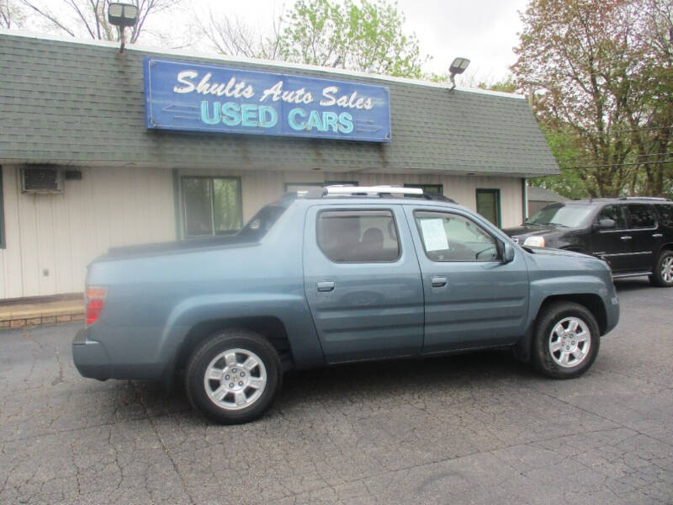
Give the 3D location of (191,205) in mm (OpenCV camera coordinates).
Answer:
(-3012, -969, 10969)

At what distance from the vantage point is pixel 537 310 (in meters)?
4.99

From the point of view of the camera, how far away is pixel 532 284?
4.95 m

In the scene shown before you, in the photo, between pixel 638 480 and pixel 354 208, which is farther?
pixel 354 208

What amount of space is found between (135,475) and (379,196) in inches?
117

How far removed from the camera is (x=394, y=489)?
3.15 meters

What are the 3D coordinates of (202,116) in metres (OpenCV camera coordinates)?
(-2.51, -2.54, 9.90)

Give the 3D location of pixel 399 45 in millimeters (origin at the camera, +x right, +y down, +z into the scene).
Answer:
(4099, -13563, 34562)

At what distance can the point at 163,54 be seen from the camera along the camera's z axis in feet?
33.7

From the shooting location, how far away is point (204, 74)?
9891mm

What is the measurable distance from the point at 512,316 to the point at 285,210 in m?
2.30

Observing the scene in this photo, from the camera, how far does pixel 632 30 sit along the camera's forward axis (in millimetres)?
26734

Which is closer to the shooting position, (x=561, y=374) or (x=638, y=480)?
(x=638, y=480)

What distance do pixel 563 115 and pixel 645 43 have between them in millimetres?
4965

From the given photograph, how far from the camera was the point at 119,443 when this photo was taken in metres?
3.84

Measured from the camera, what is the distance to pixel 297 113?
1080 cm

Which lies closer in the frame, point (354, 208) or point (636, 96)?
point (354, 208)

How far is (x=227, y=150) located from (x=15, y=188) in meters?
3.79

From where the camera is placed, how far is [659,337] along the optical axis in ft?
22.0

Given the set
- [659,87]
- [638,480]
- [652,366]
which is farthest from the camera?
[659,87]

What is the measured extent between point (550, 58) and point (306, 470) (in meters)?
30.5

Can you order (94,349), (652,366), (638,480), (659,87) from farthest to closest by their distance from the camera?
(659,87), (652,366), (94,349), (638,480)

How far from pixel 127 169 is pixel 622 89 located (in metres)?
26.1
